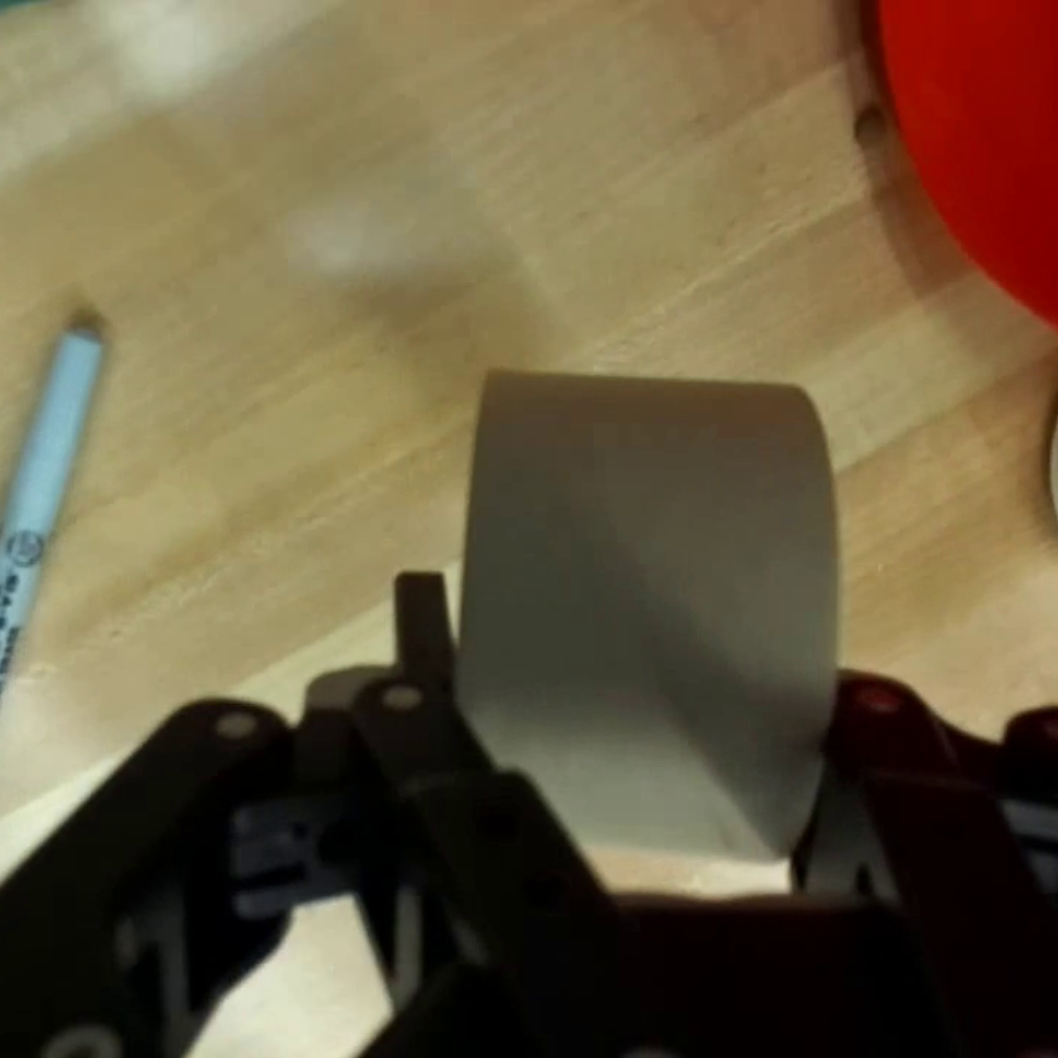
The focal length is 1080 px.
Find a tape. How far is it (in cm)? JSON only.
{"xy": [647, 673], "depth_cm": 12.6}
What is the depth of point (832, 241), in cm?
22.6
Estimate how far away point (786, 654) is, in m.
0.125
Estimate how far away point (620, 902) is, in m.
0.095
